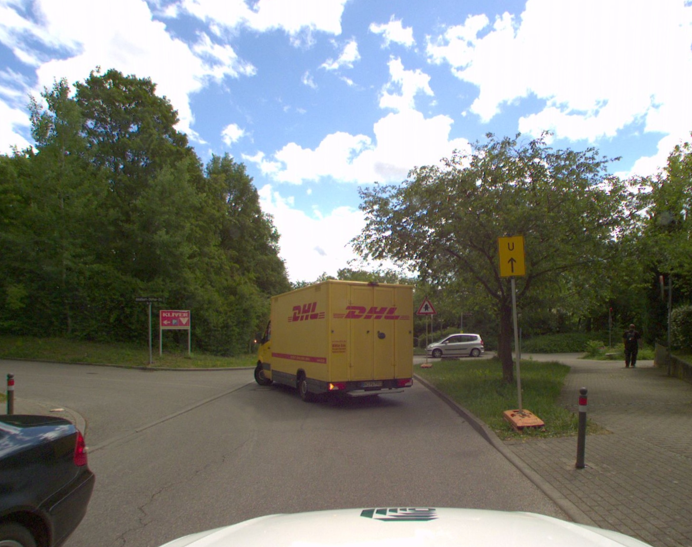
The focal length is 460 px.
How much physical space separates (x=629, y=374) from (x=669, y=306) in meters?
4.36

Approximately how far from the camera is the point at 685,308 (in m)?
14.5

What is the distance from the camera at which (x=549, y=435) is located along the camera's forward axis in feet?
20.0

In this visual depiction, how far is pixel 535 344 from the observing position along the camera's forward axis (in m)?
30.9

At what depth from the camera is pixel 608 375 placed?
46.4 feet

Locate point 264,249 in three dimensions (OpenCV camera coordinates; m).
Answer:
(-5.98, -1.63, 36.05)

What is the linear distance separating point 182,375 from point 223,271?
1054 centimetres

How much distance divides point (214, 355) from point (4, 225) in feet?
33.2

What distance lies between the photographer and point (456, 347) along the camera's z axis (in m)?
28.4

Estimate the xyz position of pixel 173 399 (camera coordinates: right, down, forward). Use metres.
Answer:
(-4.09, 3.00, 11.21)

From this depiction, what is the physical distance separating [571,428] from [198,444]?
5477mm

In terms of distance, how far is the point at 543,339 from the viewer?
101 ft

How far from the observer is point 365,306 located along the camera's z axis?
9.75 metres

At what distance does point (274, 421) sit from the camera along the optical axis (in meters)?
8.32

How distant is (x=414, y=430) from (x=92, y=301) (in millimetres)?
18381

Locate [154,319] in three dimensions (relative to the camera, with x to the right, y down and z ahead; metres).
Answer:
(-8.51, 2.13, 21.59)

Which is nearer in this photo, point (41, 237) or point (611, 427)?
point (611, 427)

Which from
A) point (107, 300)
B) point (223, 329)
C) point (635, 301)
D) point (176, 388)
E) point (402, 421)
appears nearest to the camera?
point (402, 421)

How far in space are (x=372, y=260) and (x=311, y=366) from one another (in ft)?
16.4

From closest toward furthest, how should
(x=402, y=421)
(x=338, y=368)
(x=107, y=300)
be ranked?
(x=402, y=421)
(x=338, y=368)
(x=107, y=300)

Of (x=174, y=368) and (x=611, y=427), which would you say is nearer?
(x=611, y=427)

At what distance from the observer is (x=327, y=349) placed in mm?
9306
